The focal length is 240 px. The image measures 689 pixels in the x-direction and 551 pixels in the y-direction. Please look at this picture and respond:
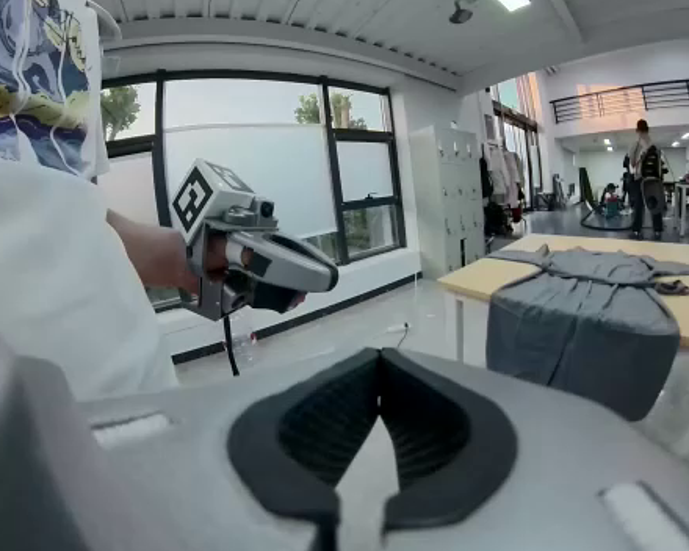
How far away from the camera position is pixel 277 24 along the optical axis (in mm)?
1438

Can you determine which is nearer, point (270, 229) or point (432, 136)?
point (270, 229)

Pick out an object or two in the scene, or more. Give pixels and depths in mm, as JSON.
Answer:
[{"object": "garment", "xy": [584, 309], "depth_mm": 428}]

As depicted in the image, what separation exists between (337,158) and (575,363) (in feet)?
8.56

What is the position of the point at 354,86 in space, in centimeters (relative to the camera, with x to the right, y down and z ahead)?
(5.3, -228.0, 232.2)

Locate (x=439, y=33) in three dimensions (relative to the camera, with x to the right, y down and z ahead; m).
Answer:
(0.942, -2.596, 1.600)

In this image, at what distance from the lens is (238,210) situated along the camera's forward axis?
22.9 cm

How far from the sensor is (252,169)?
214.1 centimetres

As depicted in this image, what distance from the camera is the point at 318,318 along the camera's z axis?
8.107 feet

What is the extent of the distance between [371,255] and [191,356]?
2.21 m

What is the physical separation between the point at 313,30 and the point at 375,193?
1962 mm

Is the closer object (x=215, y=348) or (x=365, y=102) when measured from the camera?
(x=215, y=348)

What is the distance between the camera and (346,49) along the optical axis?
70.11 inches

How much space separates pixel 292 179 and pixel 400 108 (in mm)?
1647

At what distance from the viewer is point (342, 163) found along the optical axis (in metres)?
2.51

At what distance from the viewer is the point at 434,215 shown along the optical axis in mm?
2521

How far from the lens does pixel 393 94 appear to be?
244.6 cm

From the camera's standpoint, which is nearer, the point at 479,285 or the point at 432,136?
the point at 479,285
